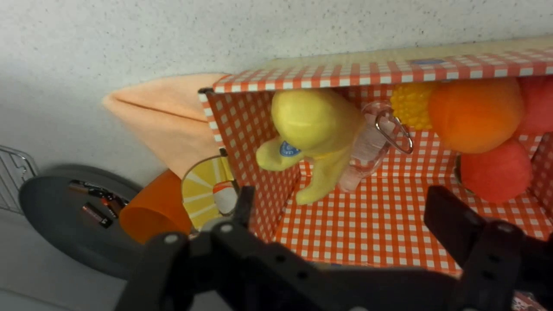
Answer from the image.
Point to a red-checked basket, then give the depth in mm. (Use null if it's out of view.)

column 367, row 220, 304 mm

Is the distance from the camera to the pale yellow plush toy smaller than the distance from the camera to pixel column 445, row 215? True or false? (Use null if it's out of view.)

false

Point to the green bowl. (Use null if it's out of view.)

null

Quick one: depth of pixel column 180, row 172? Reply in plain English.

Around 365 mm.

